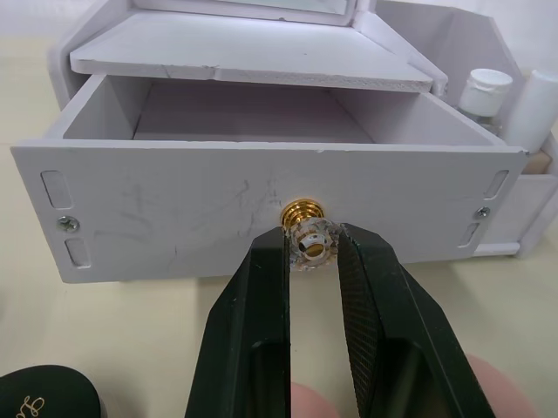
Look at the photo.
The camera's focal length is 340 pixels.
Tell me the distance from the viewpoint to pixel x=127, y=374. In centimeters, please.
The camera is 15.3 centimeters from pixel x=127, y=374.
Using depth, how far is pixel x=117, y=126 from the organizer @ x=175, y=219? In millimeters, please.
About 68 millimeters.
